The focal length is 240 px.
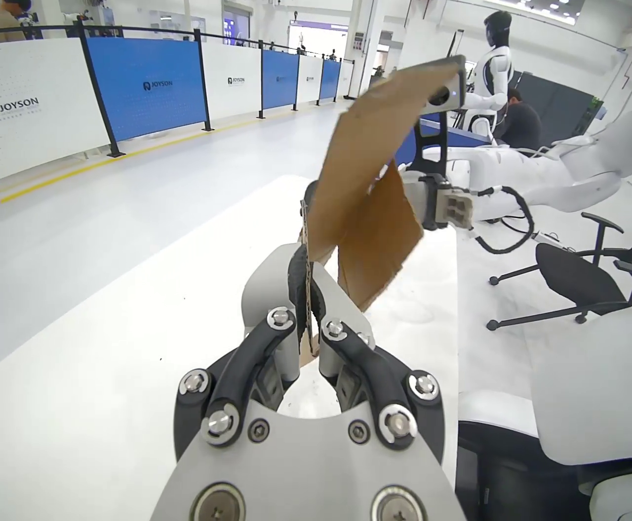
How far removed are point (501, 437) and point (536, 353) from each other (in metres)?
0.936

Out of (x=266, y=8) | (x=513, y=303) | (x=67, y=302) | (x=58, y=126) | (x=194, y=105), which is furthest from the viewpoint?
(x=266, y=8)

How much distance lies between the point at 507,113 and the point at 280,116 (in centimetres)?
361.0

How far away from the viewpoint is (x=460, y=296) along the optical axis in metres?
1.474

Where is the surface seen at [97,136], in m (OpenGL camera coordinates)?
(-2.075, 1.291, -2.180)

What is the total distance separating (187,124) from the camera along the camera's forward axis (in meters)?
3.031

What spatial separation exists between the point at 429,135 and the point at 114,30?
3493 millimetres

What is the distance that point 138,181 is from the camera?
2.047 metres

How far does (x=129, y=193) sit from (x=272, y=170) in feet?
4.510

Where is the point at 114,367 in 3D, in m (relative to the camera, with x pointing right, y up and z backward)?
(-0.261, -0.136, -0.304)

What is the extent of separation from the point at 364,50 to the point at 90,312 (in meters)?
7.639

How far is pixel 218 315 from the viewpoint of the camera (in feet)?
1.277

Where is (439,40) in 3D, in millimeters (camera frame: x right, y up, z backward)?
(3034, 5244, -5026)

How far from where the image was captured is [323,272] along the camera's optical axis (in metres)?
0.128

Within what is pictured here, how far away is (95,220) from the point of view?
1.606 m

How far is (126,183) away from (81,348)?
7.483ft

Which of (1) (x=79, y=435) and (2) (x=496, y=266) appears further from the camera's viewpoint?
(2) (x=496, y=266)

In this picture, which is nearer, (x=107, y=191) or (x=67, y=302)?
(x=67, y=302)

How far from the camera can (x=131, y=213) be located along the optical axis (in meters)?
1.722

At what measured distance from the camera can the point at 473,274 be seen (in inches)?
64.96

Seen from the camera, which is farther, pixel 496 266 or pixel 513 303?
pixel 496 266

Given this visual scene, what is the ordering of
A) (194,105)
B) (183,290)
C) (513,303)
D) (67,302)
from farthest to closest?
1. (194,105)
2. (513,303)
3. (67,302)
4. (183,290)

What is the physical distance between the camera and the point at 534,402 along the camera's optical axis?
32.6cm
